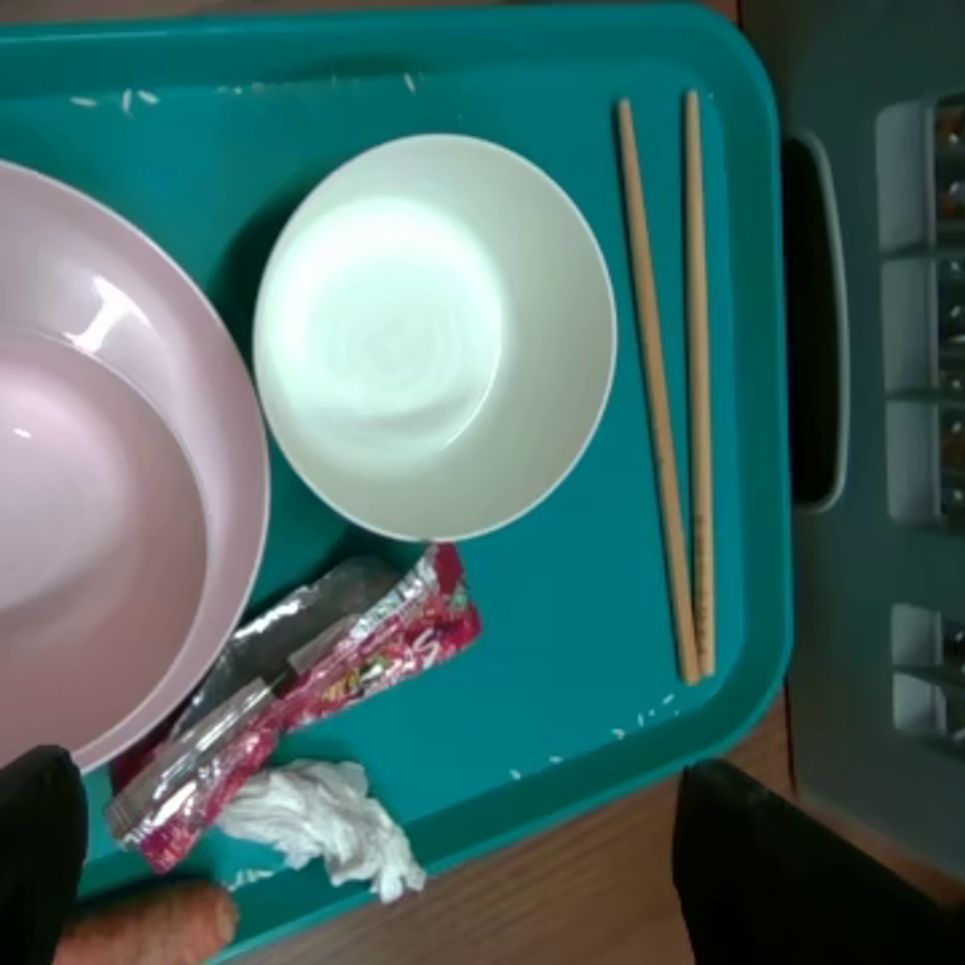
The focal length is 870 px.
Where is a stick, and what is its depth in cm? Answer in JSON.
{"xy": [628, 130], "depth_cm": 31.7}
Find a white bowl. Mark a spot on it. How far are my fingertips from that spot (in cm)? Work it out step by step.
Where the fingertips would meet: pixel (375, 793), depth ≈ 9.5 cm
White bowl: pixel (438, 333), depth ≈ 30.6 cm
Forward = object depth − fingertip depth = 30.6 − 9.5 = 21.1 cm
Right of the fingertips ≈ 2.0 cm
Down from the fingertips ≈ -8.7 cm
Total distance = √(forward² + right² + down²) = √(21.1² + 2.0² + (-8.7)²) = 22.9 cm
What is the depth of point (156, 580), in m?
0.26
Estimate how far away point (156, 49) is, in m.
0.25
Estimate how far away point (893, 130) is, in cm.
29.8
